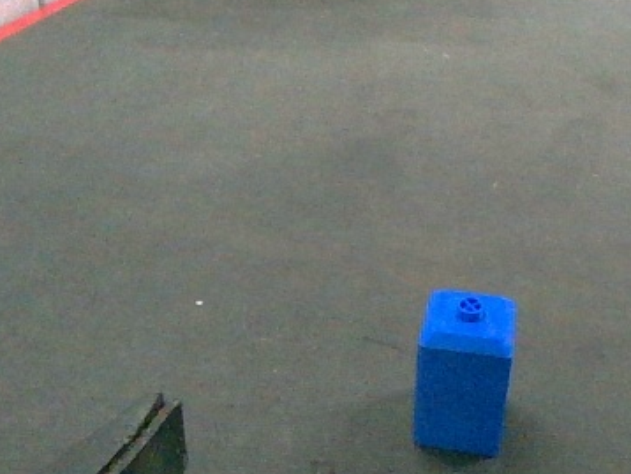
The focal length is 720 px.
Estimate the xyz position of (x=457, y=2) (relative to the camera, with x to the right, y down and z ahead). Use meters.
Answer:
(0.264, -0.438, 1.311)

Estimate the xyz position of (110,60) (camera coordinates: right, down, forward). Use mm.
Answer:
(-262, -230, 980)

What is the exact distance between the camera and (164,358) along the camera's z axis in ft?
1.46

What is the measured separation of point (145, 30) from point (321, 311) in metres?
0.77

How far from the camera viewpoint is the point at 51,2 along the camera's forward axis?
1265 mm

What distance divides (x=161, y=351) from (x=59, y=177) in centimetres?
28.5

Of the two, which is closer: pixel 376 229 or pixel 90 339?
pixel 90 339

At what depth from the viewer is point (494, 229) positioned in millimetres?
563

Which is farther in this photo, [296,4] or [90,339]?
[296,4]

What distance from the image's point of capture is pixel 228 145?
2.387 ft

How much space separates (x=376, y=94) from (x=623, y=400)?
553 mm

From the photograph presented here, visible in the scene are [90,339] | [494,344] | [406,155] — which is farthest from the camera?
[406,155]

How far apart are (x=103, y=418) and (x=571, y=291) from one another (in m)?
0.31

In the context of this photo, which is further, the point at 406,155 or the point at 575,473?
the point at 406,155

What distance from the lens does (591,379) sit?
405 mm

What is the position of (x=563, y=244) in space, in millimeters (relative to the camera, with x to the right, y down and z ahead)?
(194, 6, 543)

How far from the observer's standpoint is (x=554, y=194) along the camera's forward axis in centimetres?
61.7

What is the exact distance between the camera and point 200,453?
37.6cm

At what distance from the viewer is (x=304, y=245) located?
1.811 ft

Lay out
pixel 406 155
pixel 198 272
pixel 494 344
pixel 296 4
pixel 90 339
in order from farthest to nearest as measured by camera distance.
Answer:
pixel 296 4, pixel 406 155, pixel 198 272, pixel 90 339, pixel 494 344

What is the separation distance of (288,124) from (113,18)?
546mm

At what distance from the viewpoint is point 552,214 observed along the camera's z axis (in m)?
0.59

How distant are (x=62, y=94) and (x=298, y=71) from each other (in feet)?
0.92
